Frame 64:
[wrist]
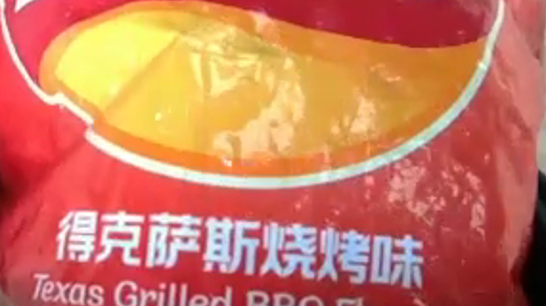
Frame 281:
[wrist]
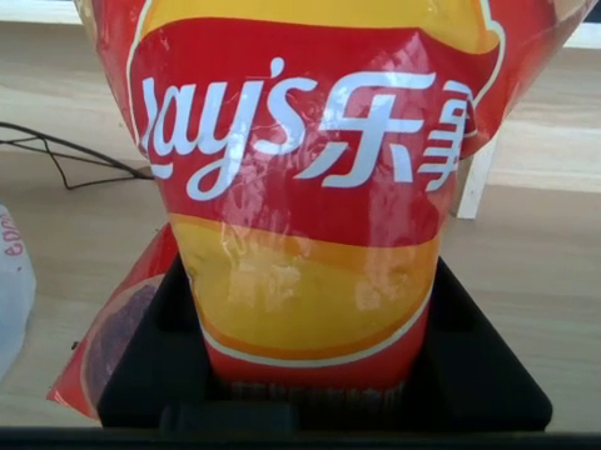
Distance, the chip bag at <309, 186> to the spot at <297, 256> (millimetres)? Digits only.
11
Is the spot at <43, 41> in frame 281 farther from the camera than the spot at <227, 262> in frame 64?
Yep.
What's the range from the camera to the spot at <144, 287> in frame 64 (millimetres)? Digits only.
77
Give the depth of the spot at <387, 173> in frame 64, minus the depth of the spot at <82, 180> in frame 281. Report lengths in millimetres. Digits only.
-358
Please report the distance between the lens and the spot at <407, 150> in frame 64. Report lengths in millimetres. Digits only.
86
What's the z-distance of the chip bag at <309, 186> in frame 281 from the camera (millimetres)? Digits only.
61
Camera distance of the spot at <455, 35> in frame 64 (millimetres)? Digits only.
93
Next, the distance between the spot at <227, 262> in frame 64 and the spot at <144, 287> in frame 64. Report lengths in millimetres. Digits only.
11
